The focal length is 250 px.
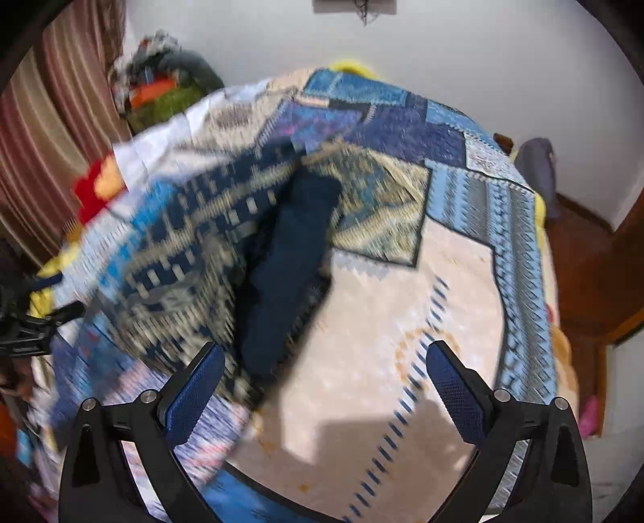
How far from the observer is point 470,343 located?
0.174m

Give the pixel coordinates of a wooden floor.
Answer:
(583, 265)

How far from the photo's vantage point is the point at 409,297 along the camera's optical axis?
0.213 m

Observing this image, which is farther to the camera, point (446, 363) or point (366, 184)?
point (366, 184)

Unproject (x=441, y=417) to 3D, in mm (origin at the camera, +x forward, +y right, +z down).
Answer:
(147, 88, 110)

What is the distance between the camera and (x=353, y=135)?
0.368 meters

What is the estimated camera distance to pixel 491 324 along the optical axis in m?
0.174

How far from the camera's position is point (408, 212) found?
0.864 feet

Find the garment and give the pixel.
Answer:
(193, 250)

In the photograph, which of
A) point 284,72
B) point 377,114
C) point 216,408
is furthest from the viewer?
point 284,72

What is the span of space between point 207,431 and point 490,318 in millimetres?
262

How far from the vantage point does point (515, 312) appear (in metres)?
0.187

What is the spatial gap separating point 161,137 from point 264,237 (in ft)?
2.140

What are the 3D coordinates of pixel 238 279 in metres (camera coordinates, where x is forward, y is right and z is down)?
(0.216, -0.079, 0.008)

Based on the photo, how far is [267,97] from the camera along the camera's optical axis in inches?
21.14

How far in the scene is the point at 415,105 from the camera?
1.460 feet

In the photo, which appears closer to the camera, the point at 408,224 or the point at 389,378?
the point at 389,378

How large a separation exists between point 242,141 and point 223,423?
0.532 meters

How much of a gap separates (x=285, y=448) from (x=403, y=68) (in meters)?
1.478
